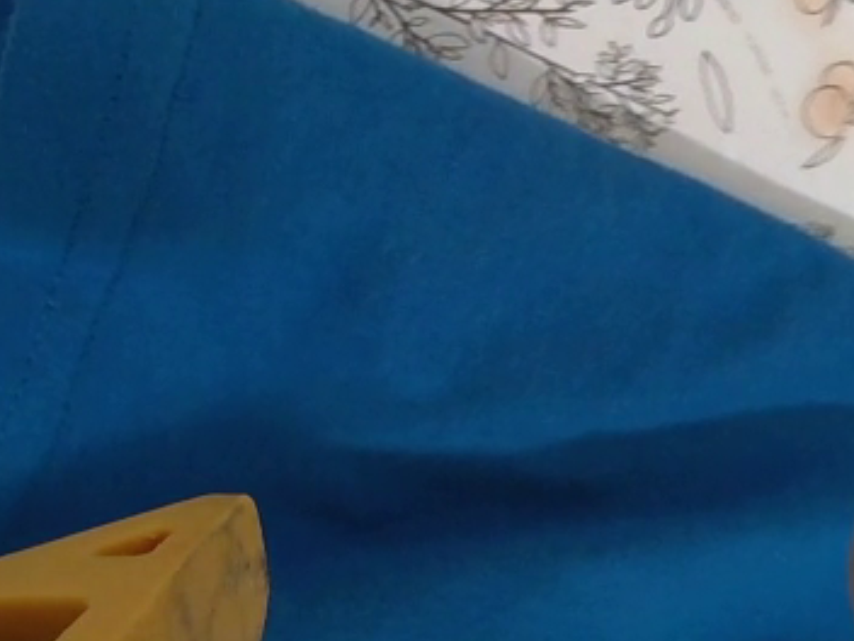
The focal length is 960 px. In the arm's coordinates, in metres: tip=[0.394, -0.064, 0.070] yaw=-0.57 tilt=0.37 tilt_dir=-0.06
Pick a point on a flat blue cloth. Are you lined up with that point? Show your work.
Flat blue cloth: at (452, 399)
Spot straight below the gripper: (447, 343)
Gap right in the picture ~ 0.001 m
Gap up in the picture ~ -0.010 m
Picture right, in the arm's axes = (cos(yaw), sin(yaw)) = (cos(-0.57), sin(-0.57)) = (0.842, -0.540)
Picture up, in the arm's axes = (-sin(yaw), cos(yaw)) = (0.540, 0.842)
Move = gap right * picture right + gap up * picture up = 0.001 * (0.842, -0.540) + (-0.010) * (0.540, 0.842) = (-0.005, -0.009) m
Target = tip + move = (0.394, -0.064) + (-0.005, -0.009) = (0.389, -0.073) m
Distance to move = sqrt((-0.005)**2 + (-0.009)**2) = 0.010 m
Lined up (within 0.02 m)? 0.010 < 0.02, so yes
